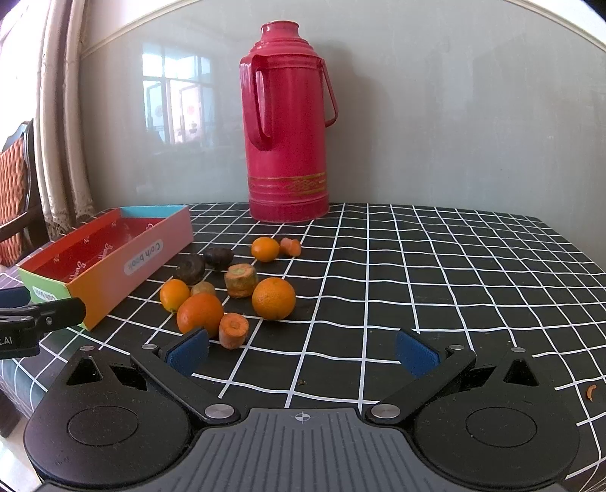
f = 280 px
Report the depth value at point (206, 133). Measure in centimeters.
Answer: Approx. 57.5 cm.
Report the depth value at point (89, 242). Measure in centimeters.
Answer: Approx. 36.8 cm.
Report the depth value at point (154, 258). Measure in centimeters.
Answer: Approx. 33.1 cm.
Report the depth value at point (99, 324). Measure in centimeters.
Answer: Approx. 23.9 cm.
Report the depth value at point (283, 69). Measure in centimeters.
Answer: Approx. 35.8 cm.
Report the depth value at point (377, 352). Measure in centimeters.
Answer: Approx. 20.7 cm.
